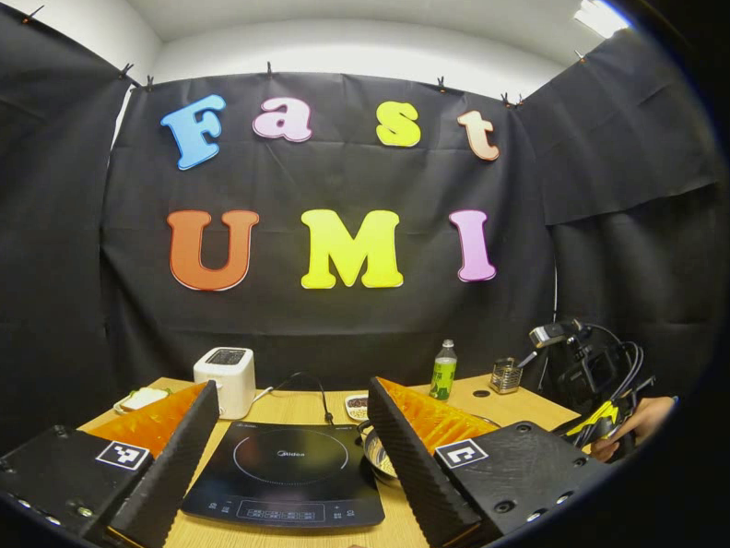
> The surface at (358, 468) — depth?
15.0 in
> what's the real distance the surface at (523, 342) to the cooktop @ (285, 473)
37.1 in
> how much further back is the surface at (72, 278) compared to the cooktop @ (285, 473)
8.0 in
> Quick one: depth of the surface at (417, 113)?
41.6 in
> Along the viewing direction, how far away is the surface at (171, 282)?
31.1 in
> How far does the surface at (46, 299) lie from the point of view of this shot?
17.5 in
> i need the depth for the surface at (523, 342)
38.0 in
> What's the depth of the surface at (312, 266) in this frame?
36.8 in
